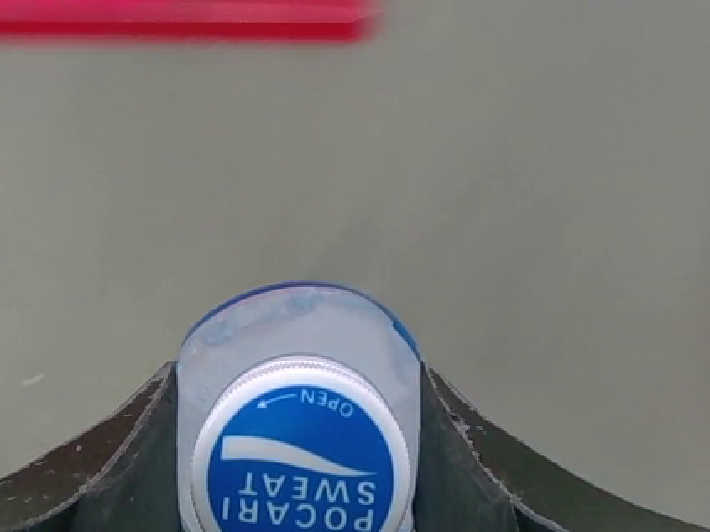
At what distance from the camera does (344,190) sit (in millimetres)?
368

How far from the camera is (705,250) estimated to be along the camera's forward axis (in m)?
0.38

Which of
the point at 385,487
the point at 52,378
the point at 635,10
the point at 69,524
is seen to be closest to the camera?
the point at 69,524

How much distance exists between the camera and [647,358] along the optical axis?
1.217 feet

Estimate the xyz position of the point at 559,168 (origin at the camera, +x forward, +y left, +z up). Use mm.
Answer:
(377, -115, 54)

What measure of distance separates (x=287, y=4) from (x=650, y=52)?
0.21m

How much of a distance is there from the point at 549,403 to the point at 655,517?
30.9cm

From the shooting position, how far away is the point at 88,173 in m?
0.36

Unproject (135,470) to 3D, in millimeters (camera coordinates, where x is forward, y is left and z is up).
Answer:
(86, 30, -28)

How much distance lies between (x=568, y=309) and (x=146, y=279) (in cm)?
23.3

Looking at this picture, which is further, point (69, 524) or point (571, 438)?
point (571, 438)

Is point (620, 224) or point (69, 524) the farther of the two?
point (620, 224)

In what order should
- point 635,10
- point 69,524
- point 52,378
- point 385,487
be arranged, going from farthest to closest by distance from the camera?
point 635,10, point 52,378, point 385,487, point 69,524

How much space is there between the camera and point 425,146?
14.68 inches

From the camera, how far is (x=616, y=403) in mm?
368

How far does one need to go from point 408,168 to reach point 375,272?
0.06m

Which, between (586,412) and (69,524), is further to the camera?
(586,412)

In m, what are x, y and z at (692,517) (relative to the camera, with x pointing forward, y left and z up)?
(0.365, -0.186, -0.139)

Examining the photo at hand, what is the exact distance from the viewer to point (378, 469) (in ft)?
0.35

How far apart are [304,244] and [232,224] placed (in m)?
0.04

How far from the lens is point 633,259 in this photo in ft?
1.23

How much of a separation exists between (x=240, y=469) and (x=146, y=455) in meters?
0.02

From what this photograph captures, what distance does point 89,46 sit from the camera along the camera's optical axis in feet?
1.20
